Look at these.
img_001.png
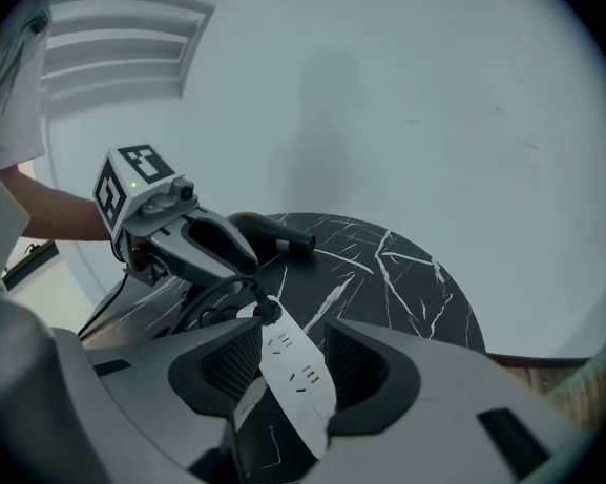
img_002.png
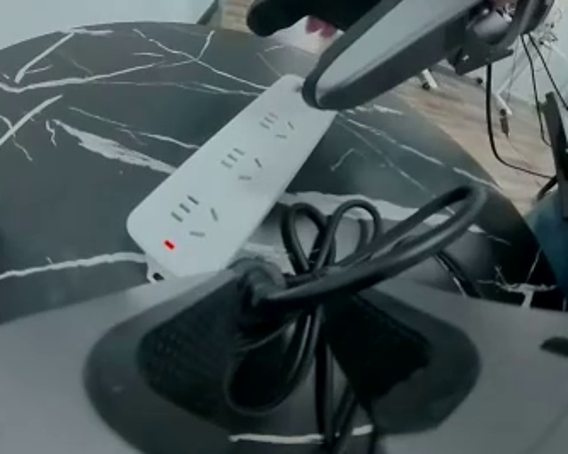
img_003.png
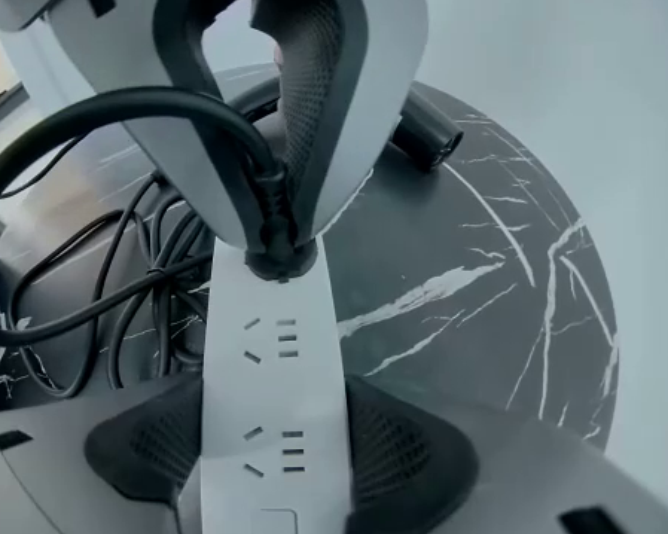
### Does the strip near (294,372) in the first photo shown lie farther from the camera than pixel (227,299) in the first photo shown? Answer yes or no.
no

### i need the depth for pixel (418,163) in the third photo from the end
That's 38 centimeters.

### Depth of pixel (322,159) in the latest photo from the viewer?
Estimated at 6 centimeters.

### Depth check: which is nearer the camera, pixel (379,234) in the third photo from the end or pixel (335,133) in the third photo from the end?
Pixel (379,234) in the third photo from the end is closer.

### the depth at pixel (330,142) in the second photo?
Estimated at 21 centimeters.

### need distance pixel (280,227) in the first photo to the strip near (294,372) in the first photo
I'd say 26 centimeters.

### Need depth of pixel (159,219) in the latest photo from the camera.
The camera is 12 centimeters from pixel (159,219) in the latest photo.

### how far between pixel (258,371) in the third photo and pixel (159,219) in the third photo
It comes to 12 centimeters.

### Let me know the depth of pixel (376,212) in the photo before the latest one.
19 centimeters, roughly.

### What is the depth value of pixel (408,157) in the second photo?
Its depth is about 23 centimeters.

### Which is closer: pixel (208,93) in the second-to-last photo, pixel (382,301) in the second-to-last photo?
That's pixel (382,301) in the second-to-last photo.

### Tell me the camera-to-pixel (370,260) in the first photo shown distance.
I'd estimate 29 centimeters.

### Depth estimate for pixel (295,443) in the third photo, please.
I'd estimate 7 centimeters.

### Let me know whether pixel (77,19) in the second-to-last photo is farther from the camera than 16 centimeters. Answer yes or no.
yes

